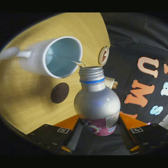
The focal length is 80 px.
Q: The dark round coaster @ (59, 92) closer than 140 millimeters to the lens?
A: Nope
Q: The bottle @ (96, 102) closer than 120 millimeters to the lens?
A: Yep
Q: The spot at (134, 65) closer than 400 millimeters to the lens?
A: Nope
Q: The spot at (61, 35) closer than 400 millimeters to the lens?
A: Yep
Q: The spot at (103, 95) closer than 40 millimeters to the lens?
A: Nope
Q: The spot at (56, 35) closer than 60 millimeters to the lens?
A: Nope
